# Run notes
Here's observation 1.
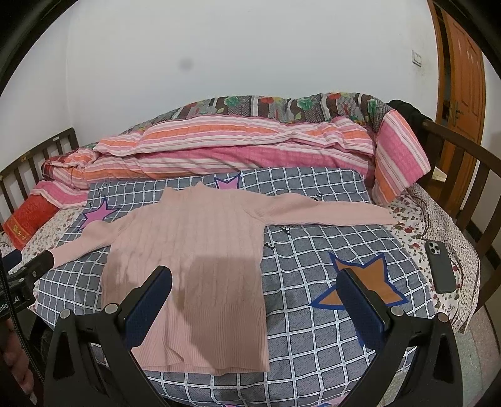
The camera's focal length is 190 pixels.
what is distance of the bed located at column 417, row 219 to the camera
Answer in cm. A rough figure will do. 41
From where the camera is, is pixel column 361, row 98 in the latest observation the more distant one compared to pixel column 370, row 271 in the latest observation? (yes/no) Yes
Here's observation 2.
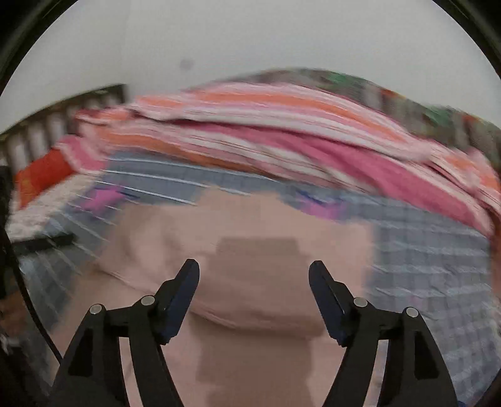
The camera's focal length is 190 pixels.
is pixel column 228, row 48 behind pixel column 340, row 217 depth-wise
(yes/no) Yes
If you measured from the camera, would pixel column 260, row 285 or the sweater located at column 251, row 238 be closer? pixel column 260, row 285
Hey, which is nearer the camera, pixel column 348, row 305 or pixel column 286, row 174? pixel column 348, row 305
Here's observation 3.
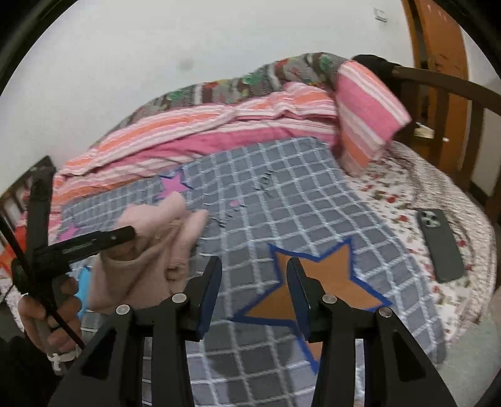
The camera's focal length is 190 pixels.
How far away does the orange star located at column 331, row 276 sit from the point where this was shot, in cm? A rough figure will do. 22
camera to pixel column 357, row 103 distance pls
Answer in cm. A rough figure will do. 35
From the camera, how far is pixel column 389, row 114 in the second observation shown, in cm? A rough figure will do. 33
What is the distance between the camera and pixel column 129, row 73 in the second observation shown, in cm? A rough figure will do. 70
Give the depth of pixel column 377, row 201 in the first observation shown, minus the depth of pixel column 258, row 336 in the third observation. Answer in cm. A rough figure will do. 32
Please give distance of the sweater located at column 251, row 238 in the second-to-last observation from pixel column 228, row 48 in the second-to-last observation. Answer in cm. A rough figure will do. 64
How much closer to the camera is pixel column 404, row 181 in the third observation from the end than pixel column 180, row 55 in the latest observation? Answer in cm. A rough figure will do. 10
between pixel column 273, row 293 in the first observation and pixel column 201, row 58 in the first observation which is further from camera pixel column 201, row 58 in the first observation
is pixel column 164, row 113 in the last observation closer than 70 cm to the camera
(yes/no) Yes
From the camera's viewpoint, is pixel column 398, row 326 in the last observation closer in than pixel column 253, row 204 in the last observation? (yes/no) Yes
